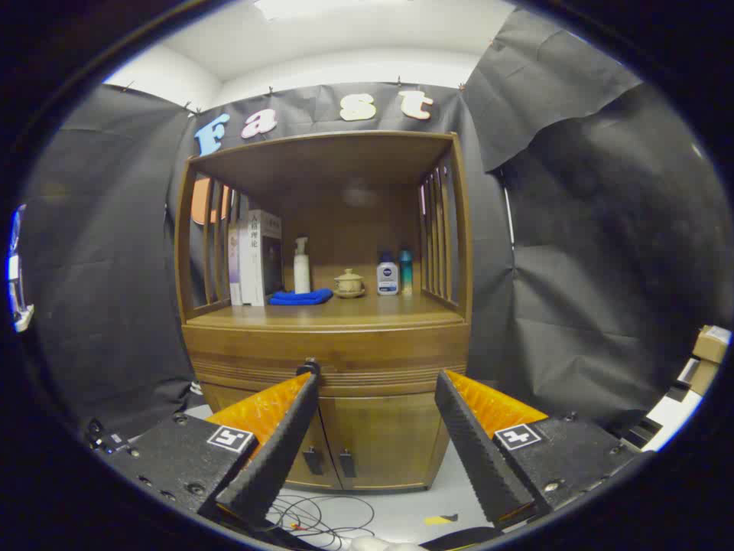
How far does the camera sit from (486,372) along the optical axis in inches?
38.45

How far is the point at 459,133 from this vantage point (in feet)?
3.293

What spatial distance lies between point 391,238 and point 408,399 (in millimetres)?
514

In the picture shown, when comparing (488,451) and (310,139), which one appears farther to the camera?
(310,139)

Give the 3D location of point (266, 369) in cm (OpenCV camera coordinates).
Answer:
(-17.7, 18.5, 38.4)

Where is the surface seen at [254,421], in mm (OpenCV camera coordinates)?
(-50, 72, 83)

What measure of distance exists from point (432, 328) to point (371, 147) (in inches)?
15.76

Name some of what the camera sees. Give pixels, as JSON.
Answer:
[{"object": "drawer knob", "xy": [308, 368]}]

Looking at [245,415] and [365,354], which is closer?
[245,415]

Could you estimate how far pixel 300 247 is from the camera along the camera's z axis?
2.322 feet

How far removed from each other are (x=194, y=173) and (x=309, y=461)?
0.765 metres

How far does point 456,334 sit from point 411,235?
0.432 metres

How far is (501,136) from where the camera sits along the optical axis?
792 mm

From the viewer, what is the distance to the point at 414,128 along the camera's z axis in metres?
1.034

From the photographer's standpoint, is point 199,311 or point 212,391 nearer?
point 212,391

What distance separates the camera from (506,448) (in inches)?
2.15

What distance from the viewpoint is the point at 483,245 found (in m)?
0.995

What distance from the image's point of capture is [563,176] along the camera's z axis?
63.7cm
